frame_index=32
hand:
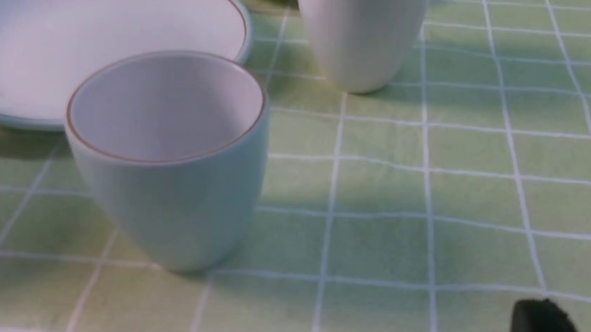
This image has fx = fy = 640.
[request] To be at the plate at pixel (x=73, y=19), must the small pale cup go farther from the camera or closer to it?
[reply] Farther
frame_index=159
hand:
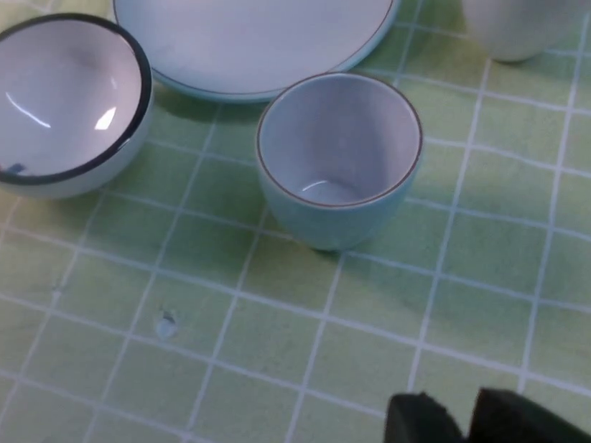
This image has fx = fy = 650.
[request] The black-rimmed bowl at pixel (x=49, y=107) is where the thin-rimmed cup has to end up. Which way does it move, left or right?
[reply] Left
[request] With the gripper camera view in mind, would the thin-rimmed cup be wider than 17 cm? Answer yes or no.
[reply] No
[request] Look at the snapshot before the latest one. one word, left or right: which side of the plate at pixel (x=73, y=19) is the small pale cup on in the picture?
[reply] Right
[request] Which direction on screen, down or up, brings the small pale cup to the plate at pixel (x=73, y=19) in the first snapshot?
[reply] Up
